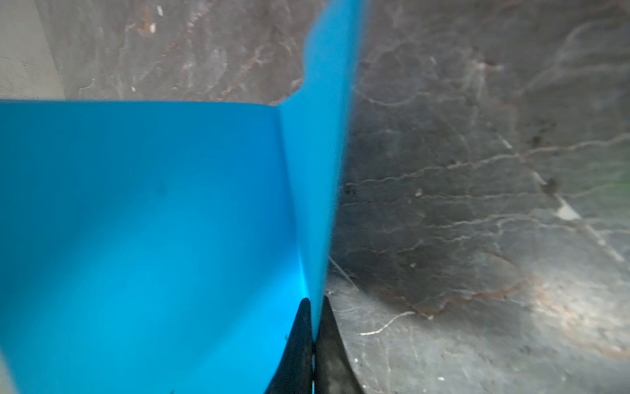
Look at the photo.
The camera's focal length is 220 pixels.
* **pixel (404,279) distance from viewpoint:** 4 in
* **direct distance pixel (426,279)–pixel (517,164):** 2 in
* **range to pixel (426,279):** 3 in
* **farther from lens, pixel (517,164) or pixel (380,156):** Pixel (380,156)
